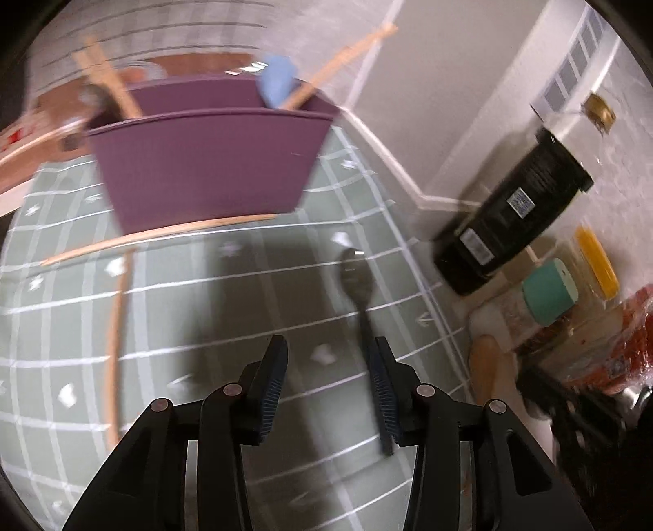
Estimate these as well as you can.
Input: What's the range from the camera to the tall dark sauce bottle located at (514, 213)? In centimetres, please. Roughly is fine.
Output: 17 cm.
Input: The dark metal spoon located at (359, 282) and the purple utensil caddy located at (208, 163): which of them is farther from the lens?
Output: The dark metal spoon.
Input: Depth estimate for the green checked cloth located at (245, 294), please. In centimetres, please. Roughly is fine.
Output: 18 cm.
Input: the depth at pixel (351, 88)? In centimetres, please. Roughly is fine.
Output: 27 cm.
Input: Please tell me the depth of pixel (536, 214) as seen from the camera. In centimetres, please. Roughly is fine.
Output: 15 cm.
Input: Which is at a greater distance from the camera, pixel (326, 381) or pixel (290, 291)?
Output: Pixel (290, 291).
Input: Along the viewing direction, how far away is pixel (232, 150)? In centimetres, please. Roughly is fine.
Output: 14 cm.
